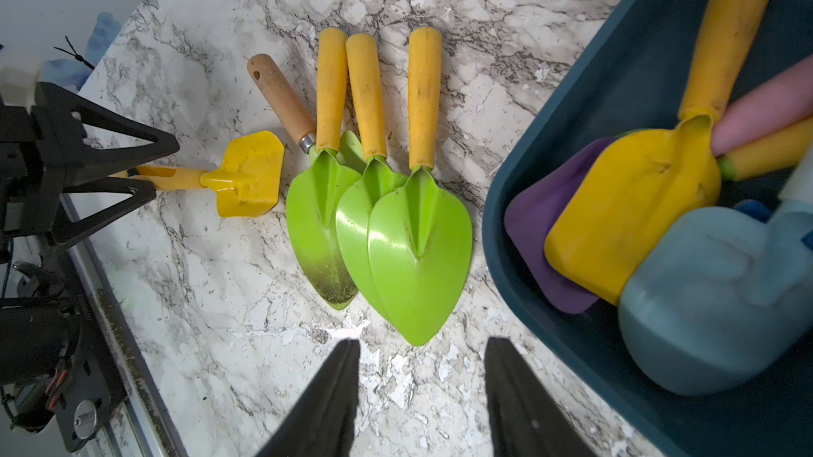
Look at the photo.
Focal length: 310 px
### To push the purple blade away from the pink handle, which side of the purple blade does my hand go on, left or right, from the camera's view?
right

### Would moving the gripper right in the camera's view bring it closer to the purple blade?
yes

### Would the test x < width / 2 evaluate to true for the matte pale blue shovel @ (x=730, y=290)?
no

